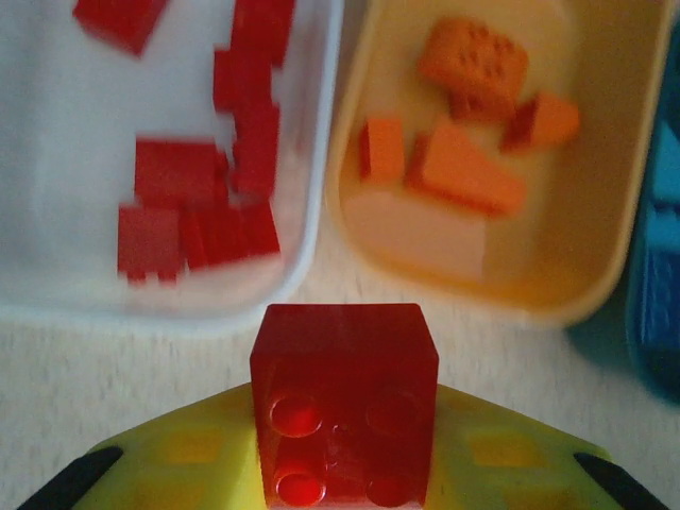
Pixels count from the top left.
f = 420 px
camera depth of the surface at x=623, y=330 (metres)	0.22
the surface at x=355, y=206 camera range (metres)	0.25
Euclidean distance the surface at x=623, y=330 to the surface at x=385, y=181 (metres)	0.15
